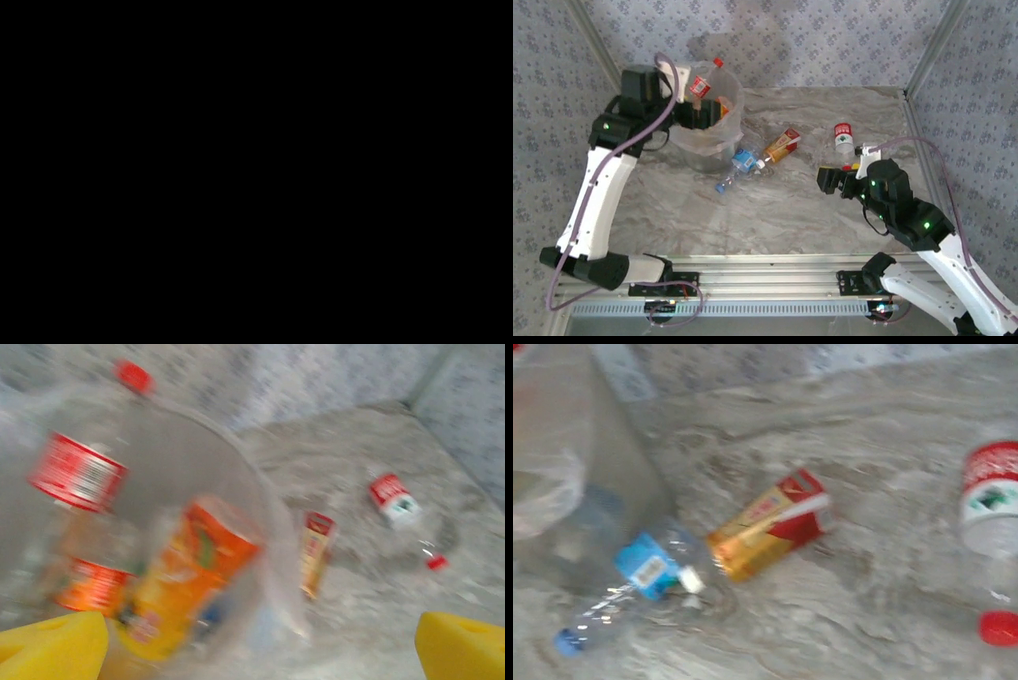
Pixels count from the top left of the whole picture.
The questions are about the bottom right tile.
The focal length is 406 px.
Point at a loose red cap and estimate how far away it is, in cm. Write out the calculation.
Pixel: (1002, 628)
Edges: (1002, 611), (1002, 646)
Apparent size = 646 − 611 = 35 px
True size ≈ 2.8 cm
Depth = focal length × true size / apparent size = 406 × 2.8 / 35 = 32.5 cm
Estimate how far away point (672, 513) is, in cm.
55.0
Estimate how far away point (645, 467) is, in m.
0.482
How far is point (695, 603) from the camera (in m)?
0.471
